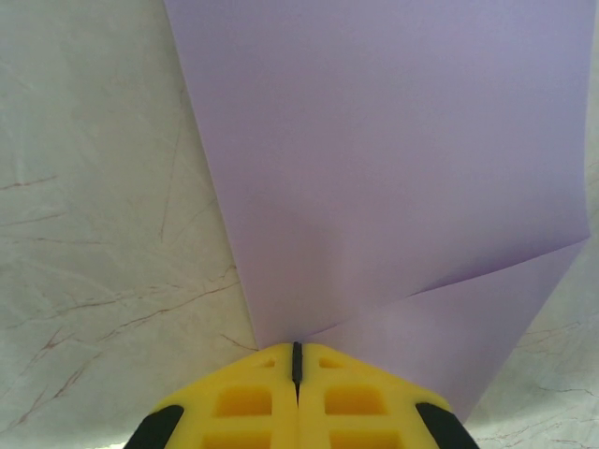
**Is the camera more than 3 centimetres away from the surface at 58,200?
A: Yes
B: No**
A

**For the surface at 200,391 and the surface at 583,115, which is farther from the camera?
A: the surface at 200,391
B: the surface at 583,115**
B

**Quick one: the surface at 319,400 or the surface at 299,277, which is farther out from the camera?
A: the surface at 319,400
B: the surface at 299,277**
B

